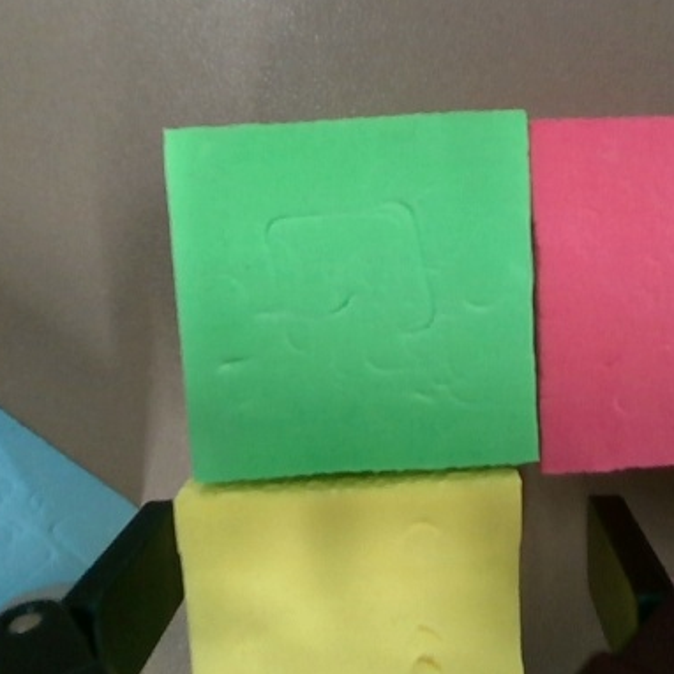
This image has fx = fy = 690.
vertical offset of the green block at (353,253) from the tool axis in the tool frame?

66 mm up

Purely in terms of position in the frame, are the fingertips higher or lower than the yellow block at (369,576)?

higher

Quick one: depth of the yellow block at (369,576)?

121 mm

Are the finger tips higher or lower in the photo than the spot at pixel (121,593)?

higher

